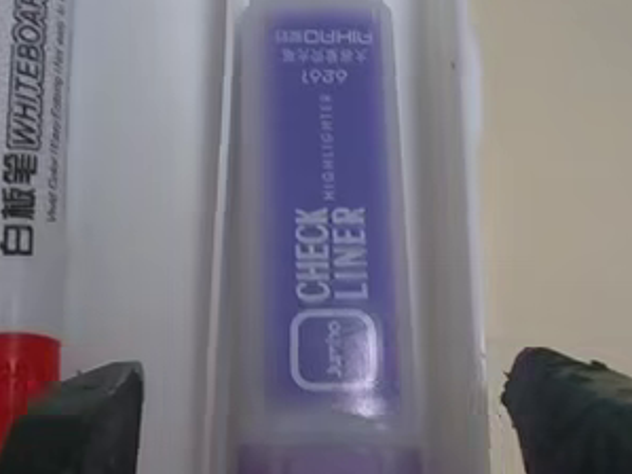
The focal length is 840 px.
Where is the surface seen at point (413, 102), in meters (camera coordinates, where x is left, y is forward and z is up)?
(-0.017, 0.154, 0.024)

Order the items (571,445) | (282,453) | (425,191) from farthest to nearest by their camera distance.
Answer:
1. (425,191)
2. (282,453)
3. (571,445)

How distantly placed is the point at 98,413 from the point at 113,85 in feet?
0.244

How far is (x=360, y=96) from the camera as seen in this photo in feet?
0.435

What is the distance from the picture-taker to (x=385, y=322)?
0.397ft

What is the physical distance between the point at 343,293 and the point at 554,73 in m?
0.067

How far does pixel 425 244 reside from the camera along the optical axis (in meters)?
0.145

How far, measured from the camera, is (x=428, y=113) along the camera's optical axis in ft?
0.503

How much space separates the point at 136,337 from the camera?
0.131 metres

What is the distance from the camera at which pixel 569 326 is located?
14.3 centimetres

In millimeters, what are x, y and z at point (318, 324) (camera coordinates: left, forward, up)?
(0, 121, -13)

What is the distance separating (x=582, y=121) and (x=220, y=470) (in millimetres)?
91

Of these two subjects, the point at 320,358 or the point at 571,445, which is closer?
the point at 571,445

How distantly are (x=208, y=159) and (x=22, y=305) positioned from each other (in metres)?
0.040

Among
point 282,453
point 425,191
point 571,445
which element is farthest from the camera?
point 425,191

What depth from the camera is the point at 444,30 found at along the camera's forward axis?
15.6cm

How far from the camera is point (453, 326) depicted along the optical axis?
13.9 centimetres

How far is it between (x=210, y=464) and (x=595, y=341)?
6.8cm

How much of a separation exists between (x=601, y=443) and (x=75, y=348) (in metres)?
0.081

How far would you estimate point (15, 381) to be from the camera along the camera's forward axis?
0.116 metres

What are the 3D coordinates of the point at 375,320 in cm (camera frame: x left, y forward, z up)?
(-0.8, 12.1, -1.2)
